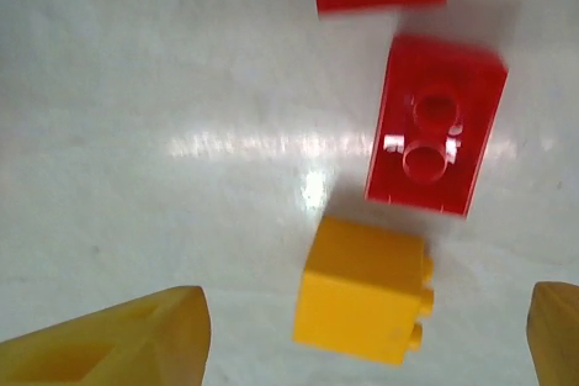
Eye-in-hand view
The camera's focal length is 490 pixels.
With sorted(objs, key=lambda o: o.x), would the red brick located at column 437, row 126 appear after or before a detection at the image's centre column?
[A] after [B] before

A

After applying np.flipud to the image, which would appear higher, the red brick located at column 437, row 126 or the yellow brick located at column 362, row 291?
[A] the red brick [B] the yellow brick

B

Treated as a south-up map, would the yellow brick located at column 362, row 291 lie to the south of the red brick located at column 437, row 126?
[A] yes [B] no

B

